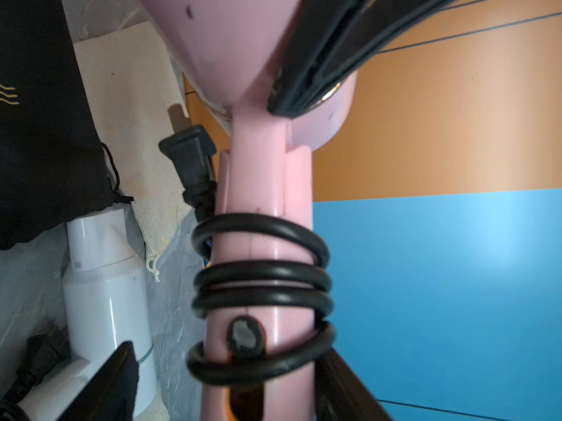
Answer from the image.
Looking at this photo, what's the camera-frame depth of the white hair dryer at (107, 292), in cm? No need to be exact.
Around 21 cm.
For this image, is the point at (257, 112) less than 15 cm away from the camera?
Yes
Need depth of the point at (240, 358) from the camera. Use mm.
It's about 69 mm away.
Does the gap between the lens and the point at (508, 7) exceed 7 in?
Yes
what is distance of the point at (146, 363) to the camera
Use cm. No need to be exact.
23 cm or so.
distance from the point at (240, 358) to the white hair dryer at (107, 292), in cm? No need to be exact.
My estimate is 19 cm.
